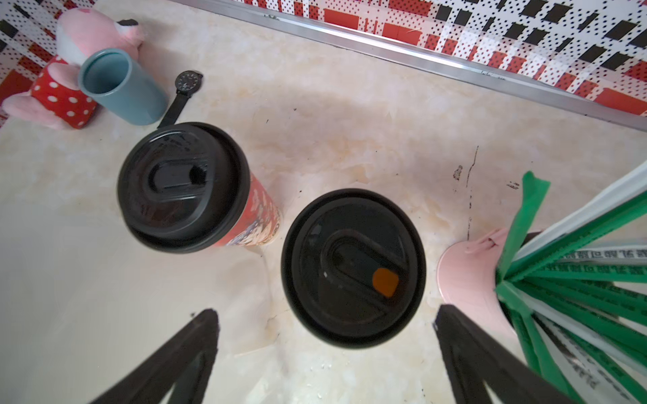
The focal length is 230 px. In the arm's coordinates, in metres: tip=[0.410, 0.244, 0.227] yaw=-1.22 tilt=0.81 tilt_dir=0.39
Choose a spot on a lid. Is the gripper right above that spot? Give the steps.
Lid: at (353, 270)
Going straight down, the gripper lands at: (329, 317)
Offset right in the image ≈ 0.014 m
Offset up in the image ≈ 0.024 m
Image right, in the arm's axes = (cos(yaw), sin(yaw)) = (cos(-1.22), sin(-1.22)) = (0.344, -0.939)
Image up, in the arm's axes = (-sin(yaw), cos(yaw)) = (0.939, 0.344)
Move = offset right × image right + offset up × image up = 0.014 × (0.344, -0.939) + 0.024 × (0.939, 0.344) = (0.027, -0.005) m
Goal = tip + move = (0.410, 0.244) + (0.027, -0.005) = (0.437, 0.239) m
Distance to move = √(0.027² + (-0.005)²) = 0.027 m
Lined up (within 0.02 m)? 0.027 ≥ 0.02, so no
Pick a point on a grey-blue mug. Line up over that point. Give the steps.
Grey-blue mug: at (126, 91)
Going straight down, the gripper lands at: (329, 317)
Offset right in the image ≈ -0.287 m
Offset up in the image ≈ 0.250 m
Image right, in the arm's axes = (cos(yaw), sin(yaw)) = (cos(-1.22), sin(-1.22)) = (0.344, -0.939)
Image up, in the arm's axes = (-sin(yaw), cos(yaw)) = (0.939, 0.344)
Move = offset right × image right + offset up × image up = -0.287 × (0.344, -0.939) + 0.250 × (0.939, 0.344) = (0.136, 0.355) m
Goal = tip + move = (0.410, 0.244) + (0.136, 0.355) = (0.546, 0.599) m
Distance to move = √(0.136² + 0.355²) = 0.380 m
Lined up before the move (within 0.02 m)? 0.380 ≥ 0.02, so no
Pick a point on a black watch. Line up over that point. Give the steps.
Black watch: at (189, 79)
Going straight down, the gripper lands at: (329, 317)
Offset right in the image ≈ -0.245 m
Offset up in the image ≈ 0.323 m
Image right, in the arm's axes = (cos(yaw), sin(yaw)) = (cos(-1.22), sin(-1.22)) = (0.344, -0.939)
Image up, in the arm's axes = (-sin(yaw), cos(yaw)) = (0.939, 0.344)
Move = offset right × image right + offset up × image up = -0.245 × (0.344, -0.939) + 0.323 × (0.939, 0.344) = (0.219, 0.341) m
Goal = tip + move = (0.410, 0.244) + (0.219, 0.341) = (0.629, 0.585) m
Distance to move = √(0.219² + 0.341²) = 0.405 m
Lined up before the move (within 0.02 m)? 0.405 ≥ 0.02, so no
